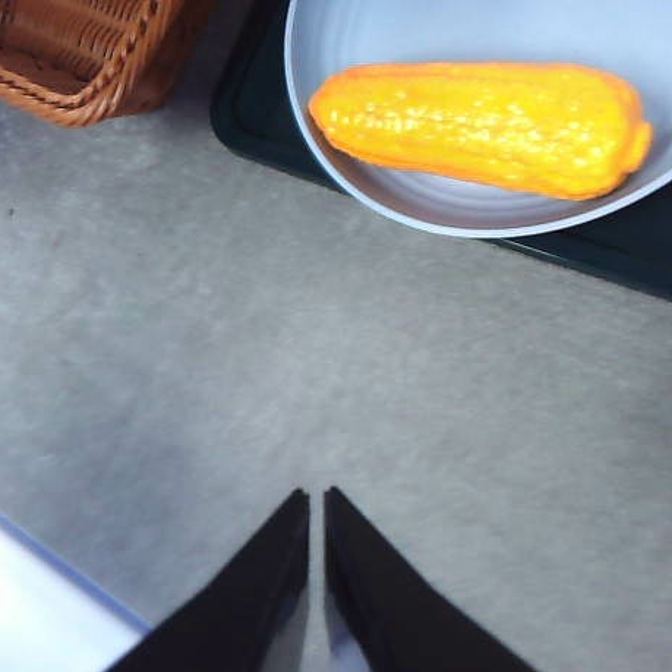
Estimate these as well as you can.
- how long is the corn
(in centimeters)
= 13.7
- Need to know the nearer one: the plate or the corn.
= corn
